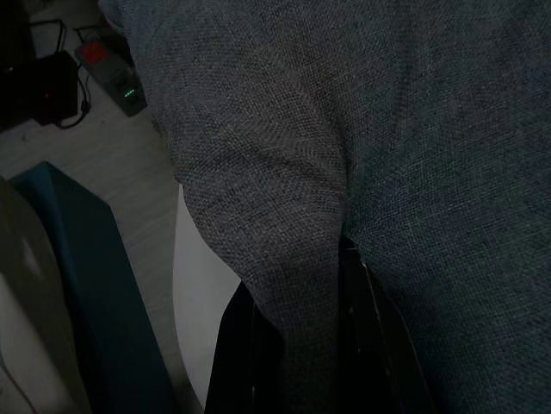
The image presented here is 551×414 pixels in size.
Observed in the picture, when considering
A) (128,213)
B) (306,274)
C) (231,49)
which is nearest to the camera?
(306,274)

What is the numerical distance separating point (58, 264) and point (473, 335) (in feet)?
1.813

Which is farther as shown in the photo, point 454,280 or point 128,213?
point 128,213

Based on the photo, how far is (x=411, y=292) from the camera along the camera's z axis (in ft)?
0.303

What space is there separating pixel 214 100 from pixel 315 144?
0.029 meters

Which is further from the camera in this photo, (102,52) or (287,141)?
(102,52)

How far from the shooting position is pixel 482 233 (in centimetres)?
9.1

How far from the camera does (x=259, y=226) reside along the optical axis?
0.073m

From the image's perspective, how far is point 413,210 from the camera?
9.6cm

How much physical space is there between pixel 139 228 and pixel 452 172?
739 mm

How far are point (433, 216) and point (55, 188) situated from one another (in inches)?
24.57

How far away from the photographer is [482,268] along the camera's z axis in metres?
0.089

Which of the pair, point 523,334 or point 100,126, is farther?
point 100,126

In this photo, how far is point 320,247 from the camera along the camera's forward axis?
0.074m

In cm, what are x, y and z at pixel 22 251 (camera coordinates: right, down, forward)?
(-29.9, 5.2, 40.7)

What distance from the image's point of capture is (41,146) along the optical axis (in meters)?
0.884

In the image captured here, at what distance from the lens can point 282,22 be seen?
0.330 ft

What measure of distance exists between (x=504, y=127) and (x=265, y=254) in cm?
7.8

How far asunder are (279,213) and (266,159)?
0.047 feet

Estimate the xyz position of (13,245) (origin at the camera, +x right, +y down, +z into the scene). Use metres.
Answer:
(-0.300, 0.043, 0.394)

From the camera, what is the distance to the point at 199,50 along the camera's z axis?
9.9cm

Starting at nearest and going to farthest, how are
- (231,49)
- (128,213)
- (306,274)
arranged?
(306,274), (231,49), (128,213)

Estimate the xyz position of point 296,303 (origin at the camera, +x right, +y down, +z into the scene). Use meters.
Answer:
(0.003, 0.019, 0.069)
